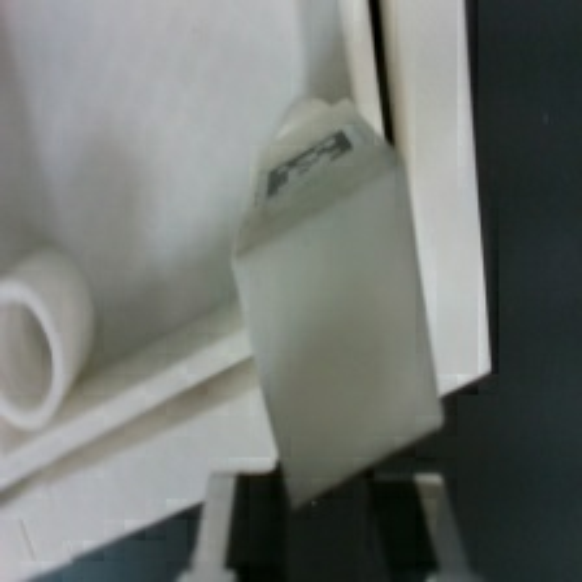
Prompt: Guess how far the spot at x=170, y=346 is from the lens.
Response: 6.3 inches

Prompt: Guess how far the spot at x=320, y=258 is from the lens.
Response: 2.9 inches

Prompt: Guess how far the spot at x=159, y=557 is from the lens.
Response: 7.7 inches

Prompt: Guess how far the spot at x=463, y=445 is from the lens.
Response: 7.2 inches

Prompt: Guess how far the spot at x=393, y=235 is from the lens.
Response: 2.9 inches

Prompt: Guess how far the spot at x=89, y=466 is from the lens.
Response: 6.1 inches

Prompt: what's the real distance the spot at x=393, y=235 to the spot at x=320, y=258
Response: 0.5 inches

